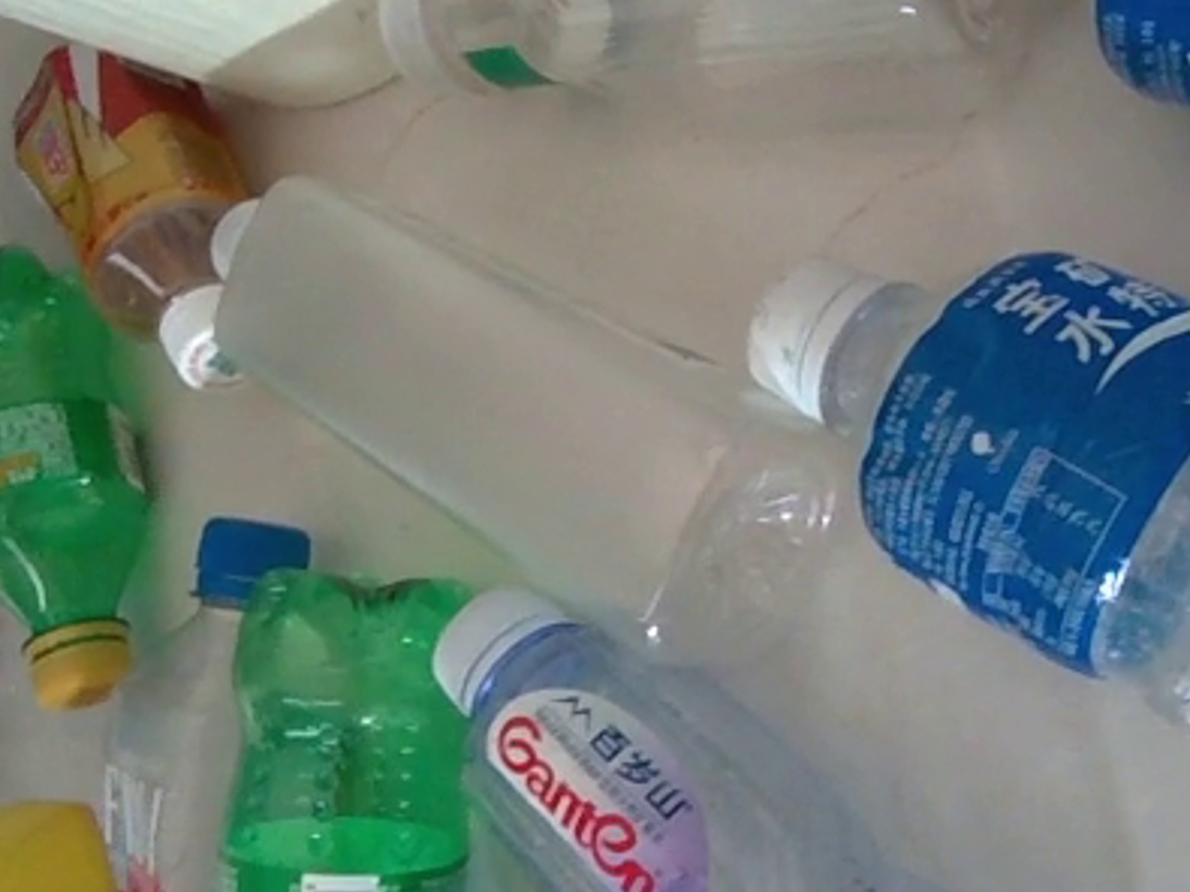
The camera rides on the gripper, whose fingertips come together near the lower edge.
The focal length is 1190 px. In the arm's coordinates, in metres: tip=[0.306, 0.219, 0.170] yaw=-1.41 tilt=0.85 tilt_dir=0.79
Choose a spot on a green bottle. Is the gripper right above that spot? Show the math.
Green bottle: pixel (37, 444)
Going straight down, the gripper lands at: (1156, 751)
Offset right in the image: about -0.328 m
Offset up in the image: about 0.084 m
Image right, in the arm's axes = (cos(yaw), sin(yaw)) = (cos(-1.41), sin(-1.41)) = (0.160, -0.987)
Image up, in the arm's axes = (-sin(yaw), cos(yaw)) = (0.987, 0.160)
Move = offset right * image right + offset up * image up = -0.328 * (0.160, -0.987) + 0.084 * (0.987, 0.160) = (0.030, 0.337) m
Target = tip + move = (0.306, 0.219) + (0.030, 0.337) = (0.336, 0.556) m
Distance to move = sqrt(0.030^2 + 0.337^2) = 0.338 m
Lined up (within 0.02 m)? 0.338 >= 0.02, so no
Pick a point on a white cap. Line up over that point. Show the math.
White cap: pixel (799, 320)
Going straight down, the gripper lands at: (1156, 751)
Offset right in the image: about -0.050 m
Offset up in the image: about 0.080 m
Image right, in the arm's axes = (cos(yaw), sin(yaw)) = (cos(-1.41), sin(-1.41)) = (0.160, -0.987)
Image up, in the arm's axes = (-sin(yaw), cos(yaw)) = (0.987, 0.160)
Move = offset right * image right + offset up * image up = -0.050 * (0.160, -0.987) + 0.080 * (0.987, 0.160) = (0.071, 0.062) m
Target = tip + move = (0.306, 0.219) + (0.071, 0.062) = (0.377, 0.281) m
Distance to move = sqrt(0.071^2 + 0.062^2) = 0.094 m
Lined up before the move (within 0.02 m)? 0.094 >= 0.02, so no
